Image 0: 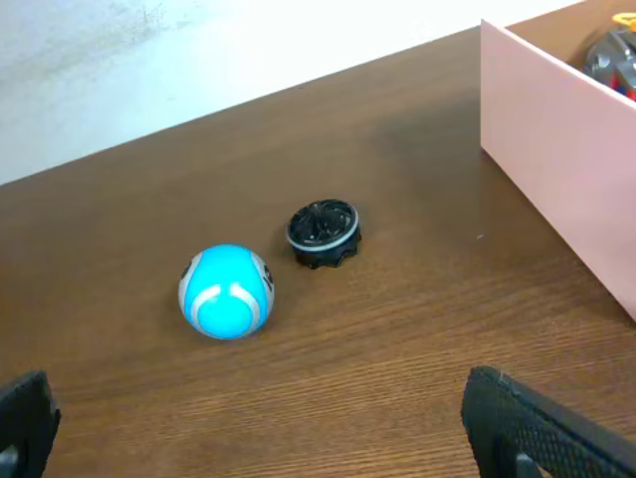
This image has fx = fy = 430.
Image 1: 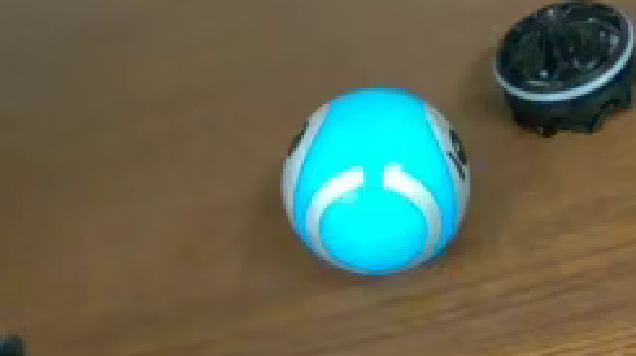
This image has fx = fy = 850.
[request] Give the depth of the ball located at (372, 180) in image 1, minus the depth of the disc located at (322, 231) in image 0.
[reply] -5.4 centimeters
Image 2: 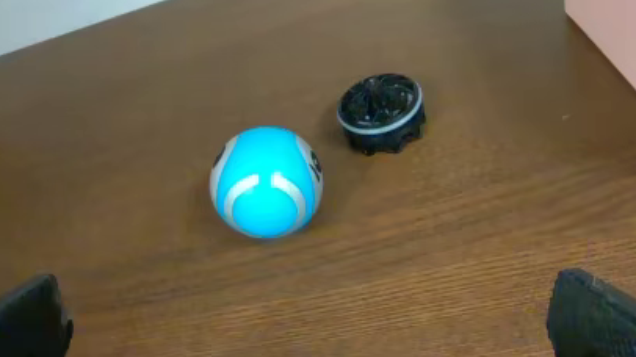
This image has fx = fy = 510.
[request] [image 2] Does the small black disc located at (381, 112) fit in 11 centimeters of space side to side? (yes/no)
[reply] yes
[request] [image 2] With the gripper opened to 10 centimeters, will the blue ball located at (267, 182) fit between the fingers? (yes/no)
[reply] yes
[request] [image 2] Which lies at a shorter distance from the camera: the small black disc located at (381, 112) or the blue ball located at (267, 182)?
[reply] the blue ball
